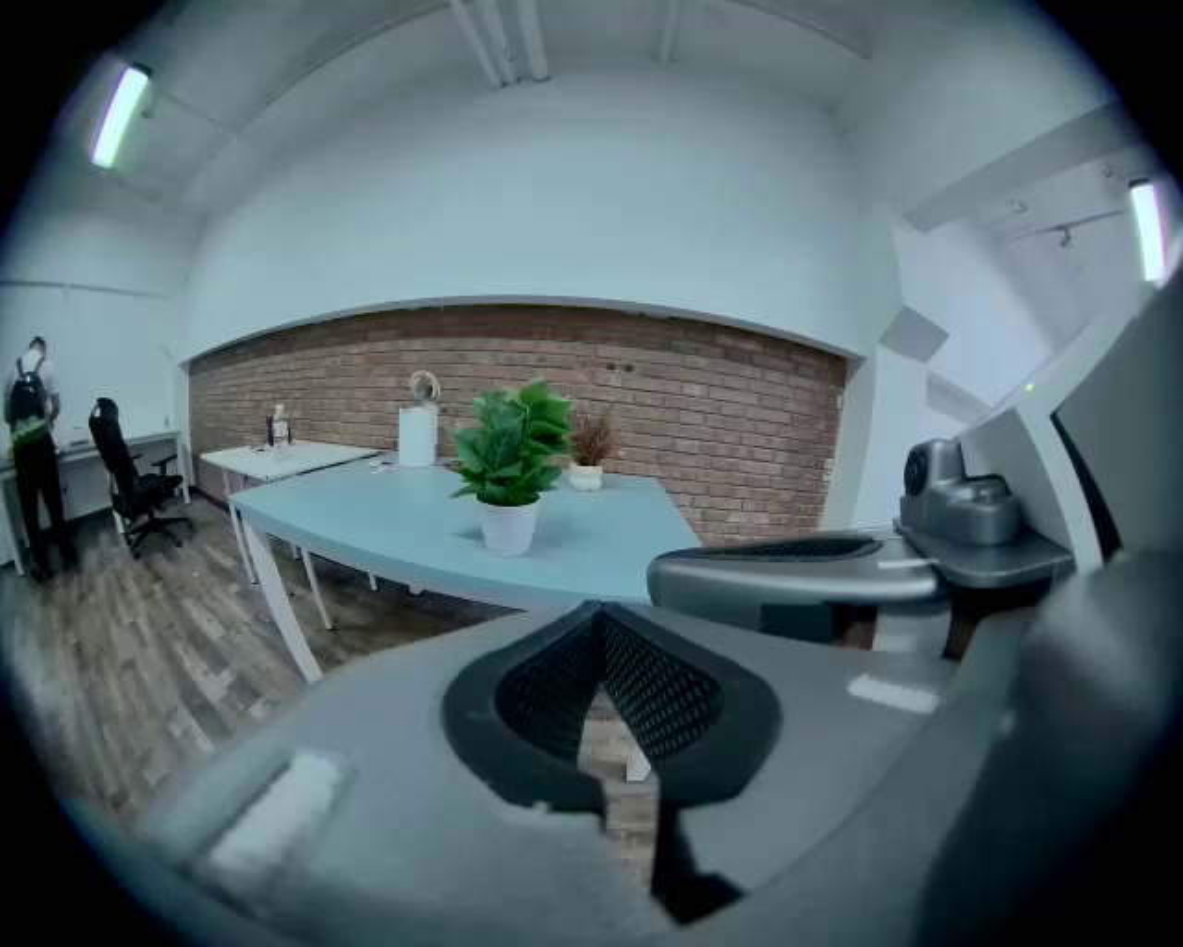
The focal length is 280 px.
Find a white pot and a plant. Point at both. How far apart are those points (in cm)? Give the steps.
White pot: at (507, 528), depth ≈ 40.9 cm
Plant: at (524, 430), depth ≈ 39.3 cm
Offset in the image plane ≈ 14.9 cm
Depth offset = 40.9 − 39.3 = 1.6 cm
Distance = √(offset in the image plane² + depth offset²) = √(14.9² + 1.6²) = 15.0 cm
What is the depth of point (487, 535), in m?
0.421
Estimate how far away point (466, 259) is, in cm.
86.0
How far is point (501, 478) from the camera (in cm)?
39.2
